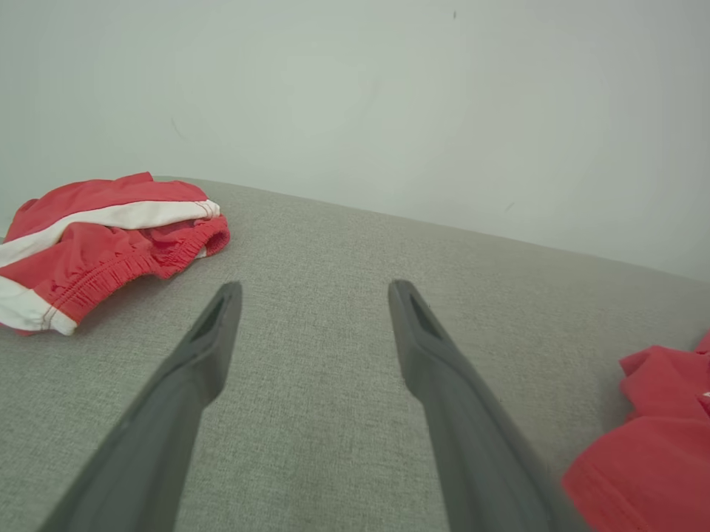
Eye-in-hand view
the point at x=432, y=107 vs the point at x=316, y=476 nearer camera - the point at x=316, y=476
farther target (the point at x=302, y=239, the point at x=569, y=451) - the point at x=302, y=239
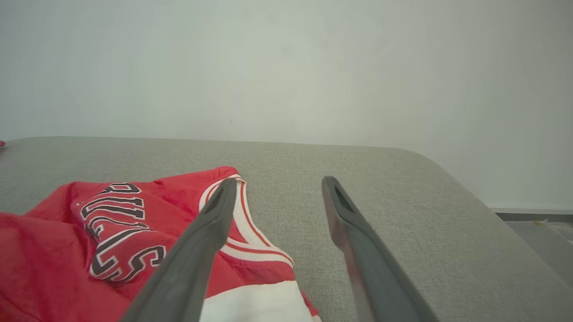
the point at x=445, y=238 vs the point at x=309, y=70 nearer camera - the point at x=445, y=238
farther target (the point at x=59, y=61, the point at x=66, y=197) - the point at x=59, y=61
